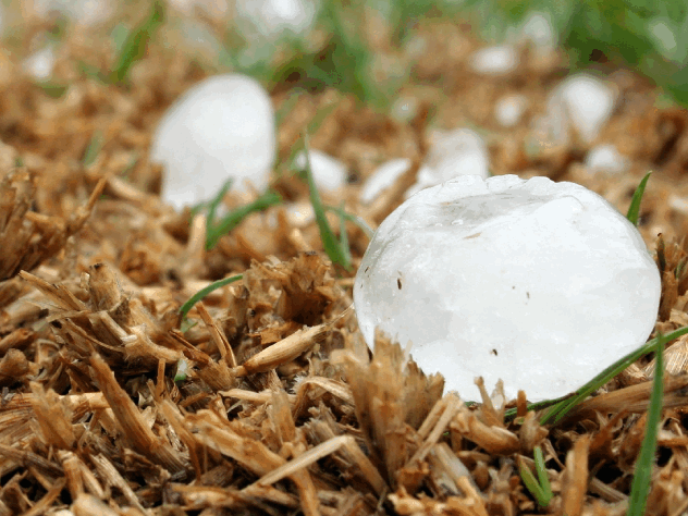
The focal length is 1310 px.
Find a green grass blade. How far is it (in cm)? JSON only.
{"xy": [646, 457], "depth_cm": 17.9}
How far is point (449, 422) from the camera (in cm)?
19.6
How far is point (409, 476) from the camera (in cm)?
19.1
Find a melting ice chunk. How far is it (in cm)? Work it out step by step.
Pixel: (508, 284)
Endpoints: (358, 273), (659, 295)
Size in the image = √((659 − 358)² + (295 − 273)²) = 302 px
True size ≈ 4.5 cm
Depth = focal length × true size / size in the image = 1310 × 4.5 / 302 = 19.5 cm
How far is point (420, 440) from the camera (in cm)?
19.5
